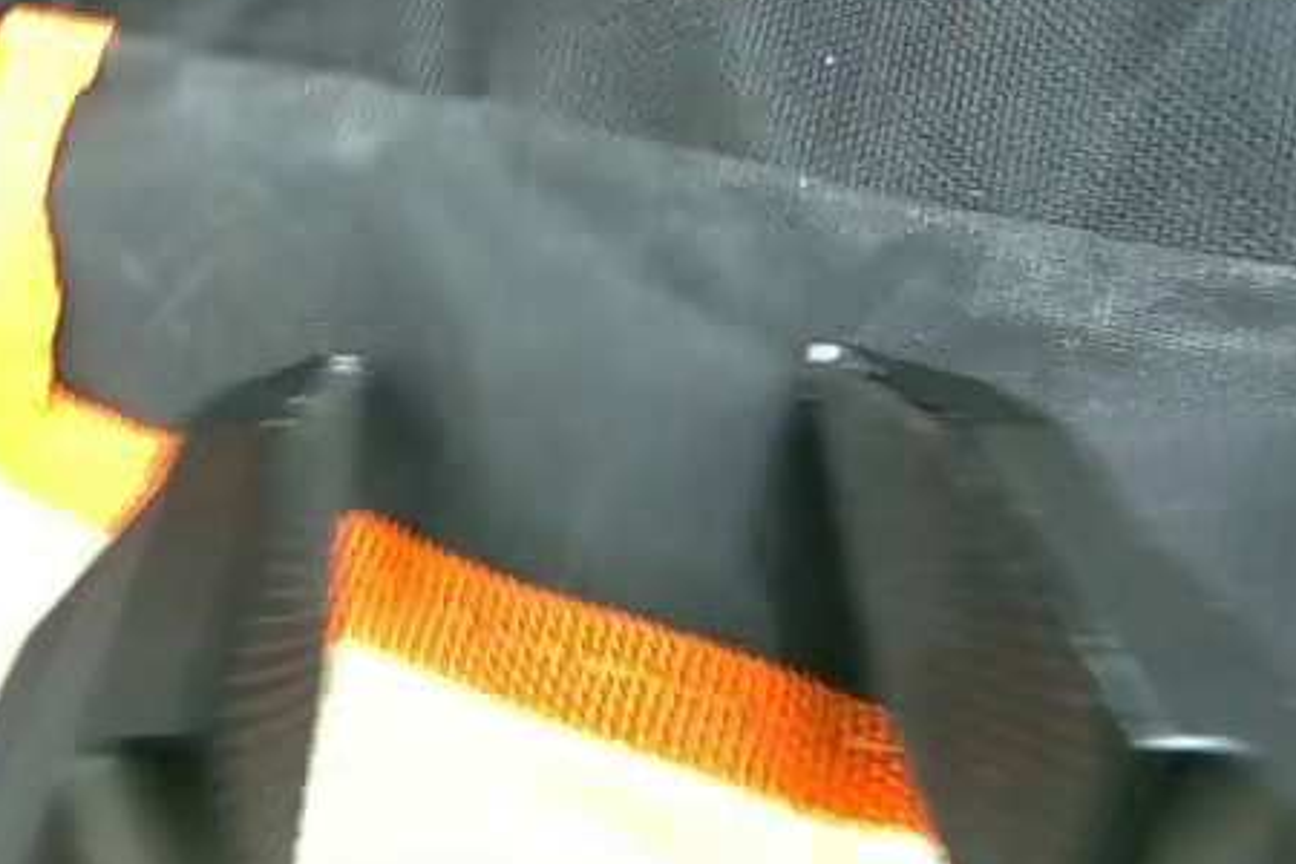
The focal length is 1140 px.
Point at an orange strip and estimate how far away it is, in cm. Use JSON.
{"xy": [652, 689], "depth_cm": 10.2}
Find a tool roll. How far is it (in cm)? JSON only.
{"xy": [577, 156], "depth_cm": 10.7}
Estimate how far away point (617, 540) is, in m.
0.109
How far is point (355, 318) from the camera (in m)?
0.107
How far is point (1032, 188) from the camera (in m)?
0.102
